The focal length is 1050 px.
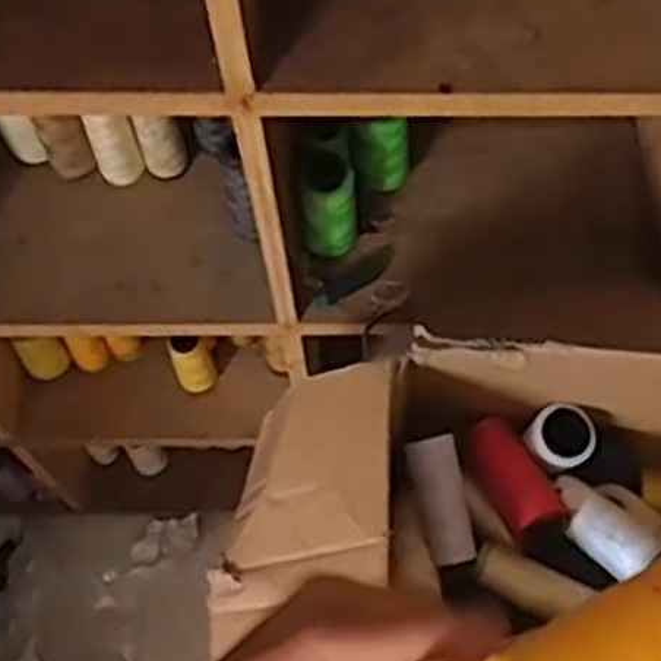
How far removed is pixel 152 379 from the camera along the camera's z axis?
1.235 m

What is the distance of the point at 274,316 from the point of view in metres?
0.901

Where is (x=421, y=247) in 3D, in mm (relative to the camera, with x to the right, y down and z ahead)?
(80, -72, 914)

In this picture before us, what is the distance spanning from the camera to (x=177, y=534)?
1457 millimetres

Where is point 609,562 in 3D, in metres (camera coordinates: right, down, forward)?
(0.217, 0.180, 0.804)

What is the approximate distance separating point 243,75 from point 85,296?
39.6 centimetres

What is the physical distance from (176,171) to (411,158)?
0.704ft

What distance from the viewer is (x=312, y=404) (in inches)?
30.15

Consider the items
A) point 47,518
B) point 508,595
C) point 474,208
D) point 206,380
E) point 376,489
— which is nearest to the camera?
point 376,489

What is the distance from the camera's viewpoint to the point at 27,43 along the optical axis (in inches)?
25.17

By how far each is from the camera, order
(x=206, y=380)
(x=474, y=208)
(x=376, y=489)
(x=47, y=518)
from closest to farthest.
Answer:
1. (x=376, y=489)
2. (x=474, y=208)
3. (x=206, y=380)
4. (x=47, y=518)

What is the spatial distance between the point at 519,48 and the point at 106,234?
46.5cm

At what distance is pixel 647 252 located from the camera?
36.12 inches

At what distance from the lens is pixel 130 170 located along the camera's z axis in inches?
37.51

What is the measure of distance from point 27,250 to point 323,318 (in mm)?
277

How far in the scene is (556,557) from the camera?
820 millimetres

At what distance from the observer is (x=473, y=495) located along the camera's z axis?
84.9cm

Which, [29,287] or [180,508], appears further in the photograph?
[180,508]

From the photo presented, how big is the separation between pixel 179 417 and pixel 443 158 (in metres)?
0.481

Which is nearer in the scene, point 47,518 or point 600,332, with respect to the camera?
point 600,332

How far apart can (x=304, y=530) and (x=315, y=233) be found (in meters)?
0.269

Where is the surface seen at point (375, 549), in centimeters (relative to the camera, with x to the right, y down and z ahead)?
(3.0, 14.5, 69.7)
